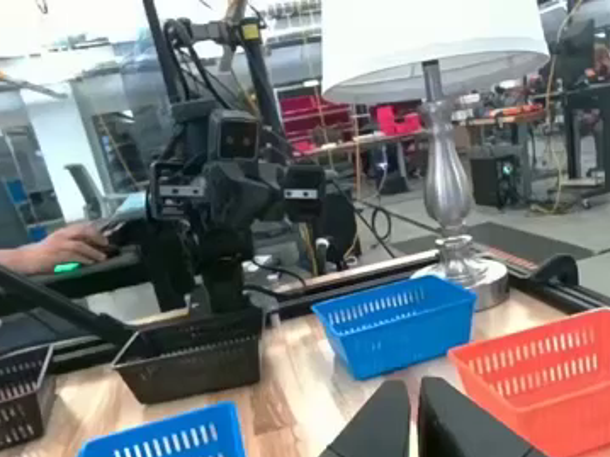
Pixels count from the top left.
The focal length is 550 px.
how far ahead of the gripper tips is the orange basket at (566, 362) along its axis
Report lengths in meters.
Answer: Roughly 0.328 meters
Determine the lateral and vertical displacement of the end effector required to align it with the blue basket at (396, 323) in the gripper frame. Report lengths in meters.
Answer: Right by 0.026 meters, down by 0.145 meters
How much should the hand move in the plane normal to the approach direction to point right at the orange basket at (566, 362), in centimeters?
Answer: Right by 16.7 centimeters, down by 15.2 centimeters
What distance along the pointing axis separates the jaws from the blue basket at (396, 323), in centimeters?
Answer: Roughly 40.0 centimeters
